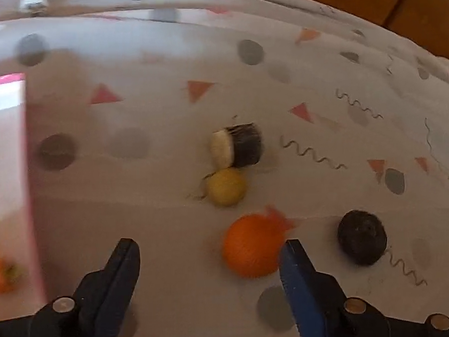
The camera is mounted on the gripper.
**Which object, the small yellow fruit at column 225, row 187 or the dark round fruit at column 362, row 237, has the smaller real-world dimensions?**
The small yellow fruit.

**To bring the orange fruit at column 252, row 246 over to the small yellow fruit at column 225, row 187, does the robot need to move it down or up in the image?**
Up.

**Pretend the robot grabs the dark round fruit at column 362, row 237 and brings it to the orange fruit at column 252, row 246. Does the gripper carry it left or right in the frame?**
Left.

